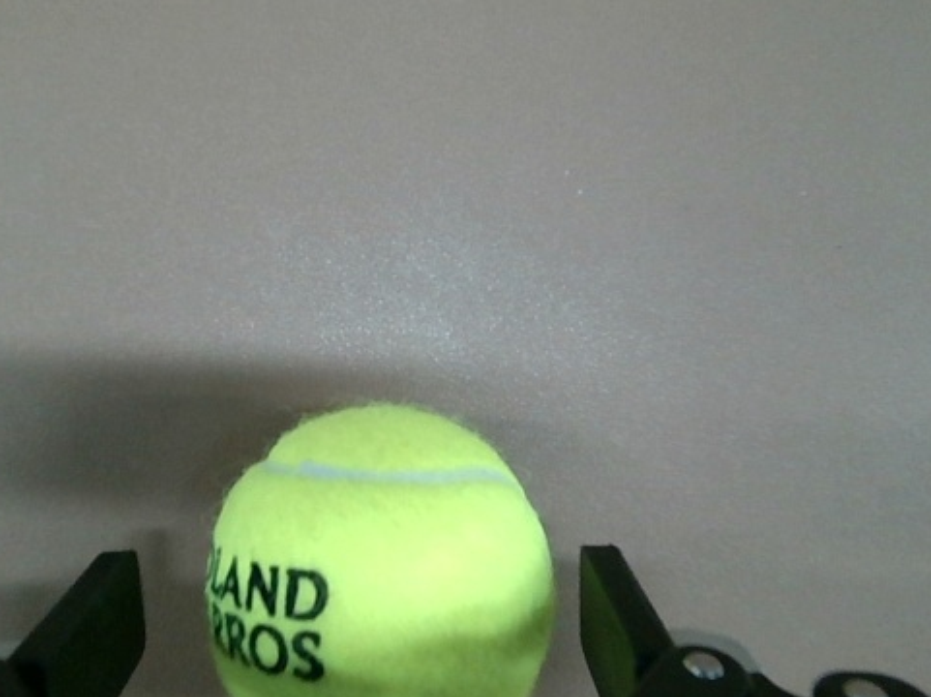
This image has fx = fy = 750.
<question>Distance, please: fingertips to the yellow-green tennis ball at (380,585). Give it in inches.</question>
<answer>I'd put it at 2.0 in.</answer>
